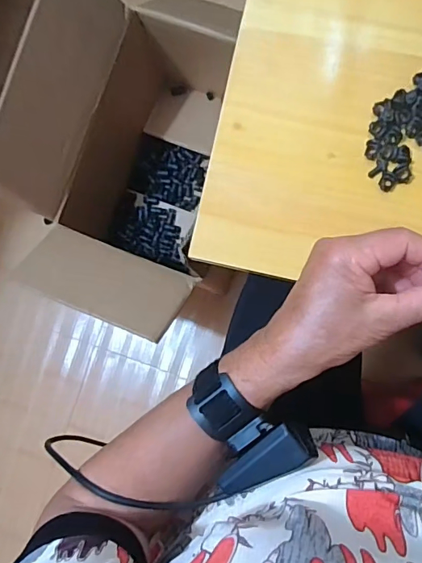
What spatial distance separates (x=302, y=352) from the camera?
0.900ft

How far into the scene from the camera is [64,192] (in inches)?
30.62

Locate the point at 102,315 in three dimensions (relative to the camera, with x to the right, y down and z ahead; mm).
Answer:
(-142, 53, 647)

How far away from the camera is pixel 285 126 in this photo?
388mm

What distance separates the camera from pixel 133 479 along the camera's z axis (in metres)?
0.307

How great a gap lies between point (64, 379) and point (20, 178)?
400 millimetres

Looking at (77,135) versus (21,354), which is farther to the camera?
(21,354)

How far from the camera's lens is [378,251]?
26.6 centimetres

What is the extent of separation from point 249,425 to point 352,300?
0.113 metres

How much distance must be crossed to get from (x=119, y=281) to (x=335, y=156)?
1.330ft

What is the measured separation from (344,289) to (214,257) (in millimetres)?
142

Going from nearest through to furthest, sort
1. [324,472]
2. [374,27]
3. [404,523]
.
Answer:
[404,523] → [324,472] → [374,27]

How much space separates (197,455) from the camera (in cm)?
31.1

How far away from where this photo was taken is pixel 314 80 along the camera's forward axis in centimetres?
38.7

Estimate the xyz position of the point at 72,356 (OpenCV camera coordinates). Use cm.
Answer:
(-26.8, 15.7, 93.7)

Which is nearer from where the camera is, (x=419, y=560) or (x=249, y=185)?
(x=419, y=560)

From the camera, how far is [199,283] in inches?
28.17

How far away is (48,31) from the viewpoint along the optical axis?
2.342 ft

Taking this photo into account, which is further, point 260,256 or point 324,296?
point 260,256

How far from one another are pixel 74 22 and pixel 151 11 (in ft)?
0.450

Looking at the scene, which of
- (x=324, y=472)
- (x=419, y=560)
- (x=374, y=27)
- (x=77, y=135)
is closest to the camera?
(x=419, y=560)

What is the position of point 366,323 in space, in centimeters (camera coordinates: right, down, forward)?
(9.6, 2.6, 26.5)

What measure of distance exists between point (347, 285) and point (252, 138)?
7.07 inches
